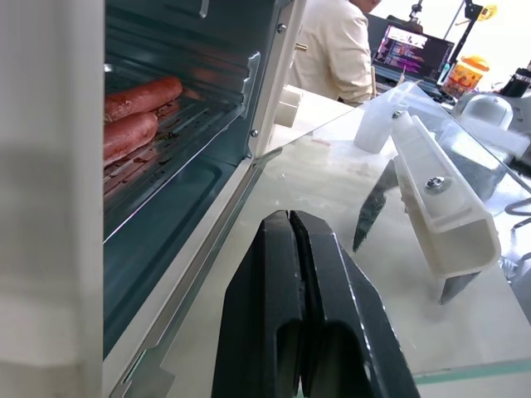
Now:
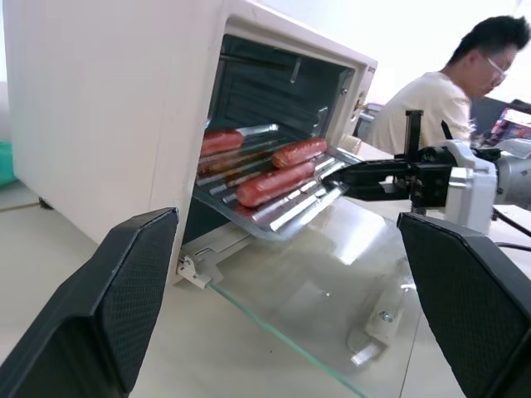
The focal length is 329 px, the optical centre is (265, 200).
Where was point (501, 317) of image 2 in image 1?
on the gripper
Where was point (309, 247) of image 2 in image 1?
hidden
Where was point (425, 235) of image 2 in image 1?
on the gripper
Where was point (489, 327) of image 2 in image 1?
on the gripper
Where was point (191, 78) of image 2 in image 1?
out of view
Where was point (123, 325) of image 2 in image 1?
on the gripper
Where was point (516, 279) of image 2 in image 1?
on the gripper
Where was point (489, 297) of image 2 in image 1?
on the gripper
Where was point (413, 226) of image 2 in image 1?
on the gripper
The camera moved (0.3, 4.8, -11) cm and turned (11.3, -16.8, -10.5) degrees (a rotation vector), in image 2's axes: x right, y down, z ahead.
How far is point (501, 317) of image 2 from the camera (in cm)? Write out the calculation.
Same point in image 1: it moves with the camera, so can't triangulate
Estimated depth: about 6.1 cm
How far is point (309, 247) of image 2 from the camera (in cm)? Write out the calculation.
Same point in image 1: hidden, so can't triangulate
Estimated depth: about 37.1 cm
